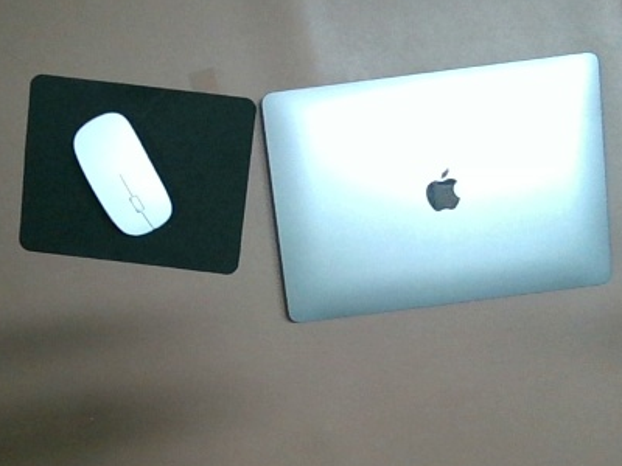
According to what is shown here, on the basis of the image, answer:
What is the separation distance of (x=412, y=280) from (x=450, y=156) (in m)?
0.118

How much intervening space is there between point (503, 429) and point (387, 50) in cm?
37.4

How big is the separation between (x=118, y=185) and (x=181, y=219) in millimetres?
64

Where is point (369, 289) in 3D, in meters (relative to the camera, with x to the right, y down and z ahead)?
(0.053, 0.053, 0.565)

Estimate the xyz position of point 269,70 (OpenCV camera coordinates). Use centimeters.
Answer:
(-3.8, -14.6, 54.9)

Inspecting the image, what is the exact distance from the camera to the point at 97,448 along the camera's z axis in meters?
0.562

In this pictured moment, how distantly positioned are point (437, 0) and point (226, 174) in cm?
24.4

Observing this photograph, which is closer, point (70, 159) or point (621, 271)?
point (70, 159)

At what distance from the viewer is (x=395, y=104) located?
556 millimetres

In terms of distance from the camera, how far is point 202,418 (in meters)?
0.567

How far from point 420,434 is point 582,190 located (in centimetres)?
27.4

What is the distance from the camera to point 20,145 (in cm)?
53.7

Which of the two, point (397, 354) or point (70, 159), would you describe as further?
point (397, 354)

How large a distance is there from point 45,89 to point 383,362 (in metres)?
0.402

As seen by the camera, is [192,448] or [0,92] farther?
[192,448]

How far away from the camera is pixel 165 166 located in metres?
0.548

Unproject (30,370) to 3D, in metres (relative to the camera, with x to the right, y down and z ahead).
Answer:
(-0.269, 0.132, 0.552)

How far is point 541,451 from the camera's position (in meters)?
0.592

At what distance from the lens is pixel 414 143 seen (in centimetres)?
55.9

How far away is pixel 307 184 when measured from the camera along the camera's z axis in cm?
55.4

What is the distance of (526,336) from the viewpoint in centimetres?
58.3
